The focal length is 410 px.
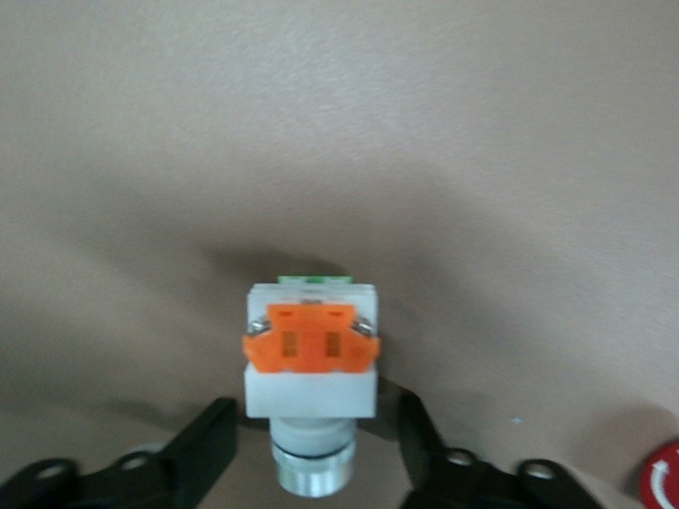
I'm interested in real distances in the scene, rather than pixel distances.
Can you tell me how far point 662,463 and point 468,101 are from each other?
6.17 inches

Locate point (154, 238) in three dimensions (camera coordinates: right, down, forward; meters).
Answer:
(-0.062, -0.007, 0.135)

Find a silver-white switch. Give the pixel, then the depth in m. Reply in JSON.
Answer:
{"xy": [311, 383], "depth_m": 0.121}

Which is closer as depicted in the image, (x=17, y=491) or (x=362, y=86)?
(x=17, y=491)

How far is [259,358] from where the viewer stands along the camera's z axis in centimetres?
11.8

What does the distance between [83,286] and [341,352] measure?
9.1cm

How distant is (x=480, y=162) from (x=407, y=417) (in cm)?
8.9

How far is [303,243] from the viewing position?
137mm

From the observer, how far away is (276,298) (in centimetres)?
11.9

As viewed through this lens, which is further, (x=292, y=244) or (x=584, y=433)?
(x=584, y=433)

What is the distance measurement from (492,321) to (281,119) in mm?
100

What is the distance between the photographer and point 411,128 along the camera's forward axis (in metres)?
0.129

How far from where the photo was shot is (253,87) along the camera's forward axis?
0.408ft

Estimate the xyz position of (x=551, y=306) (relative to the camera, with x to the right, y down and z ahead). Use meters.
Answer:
(0.075, 0.017, 0.146)

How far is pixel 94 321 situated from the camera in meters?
0.141

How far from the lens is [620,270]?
14.4cm

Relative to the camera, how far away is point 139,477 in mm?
103

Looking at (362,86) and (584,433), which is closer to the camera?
(362,86)
